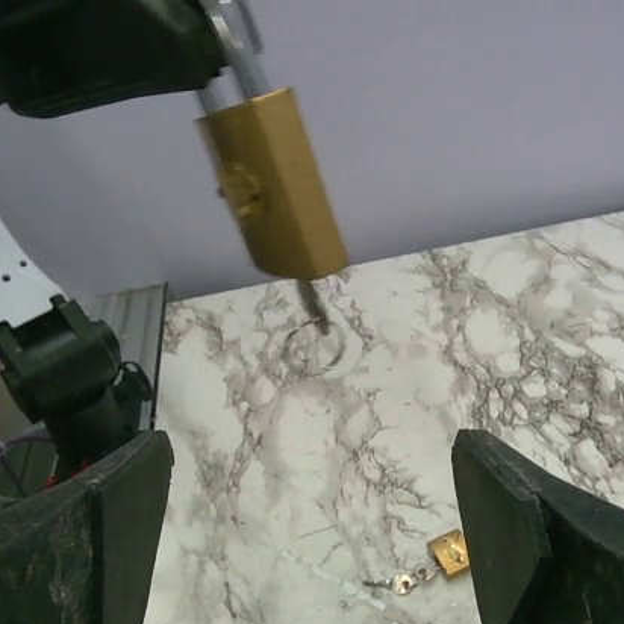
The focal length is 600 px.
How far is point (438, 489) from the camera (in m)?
0.475
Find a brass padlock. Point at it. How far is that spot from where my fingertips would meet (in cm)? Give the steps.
Where the fingertips would meet: at (313, 439), depth ~ 14.9 cm
Brass padlock: at (271, 188), depth ~ 13.6 cm
Forward = object depth - fingertip depth = 13.6 - 14.9 = -1.3 cm
Right of the fingertips ~ -0.9 cm
Down from the fingertips ~ -5.9 cm
Straight-line distance = sqrt(forward**2 + right**2 + down**2) = sqrt((-1.3)**2 + (-0.9)**2 + (-5.9)**2) = 6.1 cm
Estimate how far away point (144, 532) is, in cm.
12.6
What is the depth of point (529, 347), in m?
0.597
